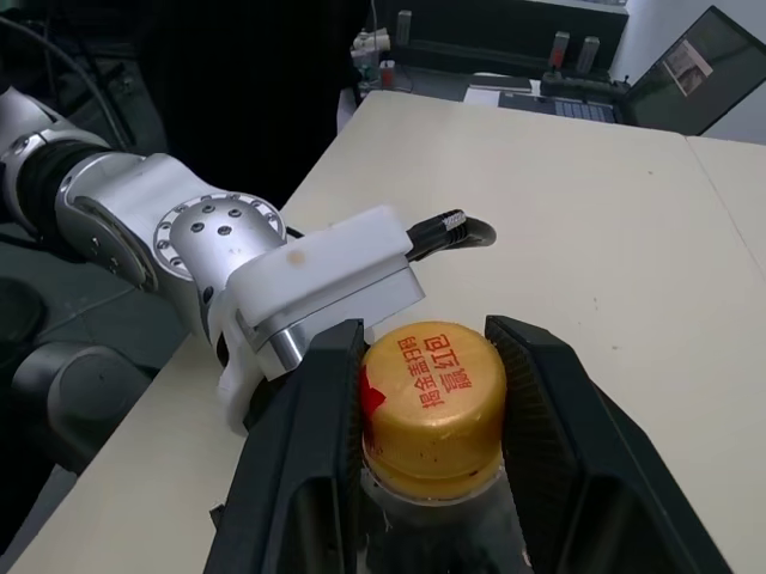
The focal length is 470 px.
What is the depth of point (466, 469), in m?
0.080
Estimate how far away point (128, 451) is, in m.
0.227
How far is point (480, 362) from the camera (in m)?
0.083
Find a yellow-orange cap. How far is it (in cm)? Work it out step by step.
Position in the image: (432, 391)
Edge pixels: (433, 322), (433, 498)
Size in pixels = 498 - 322 = 176 px
Actual size: about 3.1 cm
Distance = focal length * actual size / size in pixels = 470 * 3.1 / 176 = 8.3 cm
